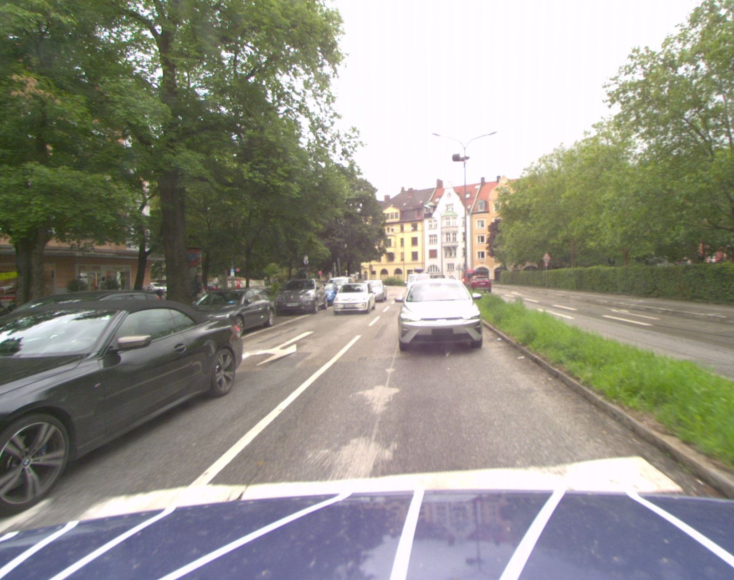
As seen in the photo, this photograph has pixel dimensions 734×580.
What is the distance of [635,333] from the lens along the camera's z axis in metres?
11.1

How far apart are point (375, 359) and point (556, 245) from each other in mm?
39089

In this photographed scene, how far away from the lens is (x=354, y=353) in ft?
31.5

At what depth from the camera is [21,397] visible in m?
3.50

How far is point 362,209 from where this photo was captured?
57328 mm

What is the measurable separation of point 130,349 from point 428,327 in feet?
15.8

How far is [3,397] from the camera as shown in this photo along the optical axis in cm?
343

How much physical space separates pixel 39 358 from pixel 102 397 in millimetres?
1917

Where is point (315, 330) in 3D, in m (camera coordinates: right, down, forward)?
(-1.64, 1.37, 14.55)

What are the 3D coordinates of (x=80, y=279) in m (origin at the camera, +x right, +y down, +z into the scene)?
(-19.69, -0.74, 32.10)

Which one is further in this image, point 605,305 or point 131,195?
point 605,305

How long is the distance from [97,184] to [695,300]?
81.0 feet

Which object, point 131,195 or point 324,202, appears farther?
point 324,202

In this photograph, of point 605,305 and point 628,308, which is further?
point 605,305

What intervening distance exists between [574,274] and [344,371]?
104 ft

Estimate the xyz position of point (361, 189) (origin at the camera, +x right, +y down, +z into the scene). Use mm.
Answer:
(-316, -14838, 61461)

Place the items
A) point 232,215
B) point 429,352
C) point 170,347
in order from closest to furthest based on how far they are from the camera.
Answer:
point 170,347, point 429,352, point 232,215

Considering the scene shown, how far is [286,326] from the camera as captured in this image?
15929 millimetres

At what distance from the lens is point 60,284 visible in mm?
35473

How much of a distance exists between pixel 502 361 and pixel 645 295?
20202 mm

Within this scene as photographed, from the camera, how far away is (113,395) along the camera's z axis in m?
4.08

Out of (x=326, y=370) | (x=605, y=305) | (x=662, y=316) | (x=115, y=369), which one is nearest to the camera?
(x=115, y=369)

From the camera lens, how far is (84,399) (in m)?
3.77
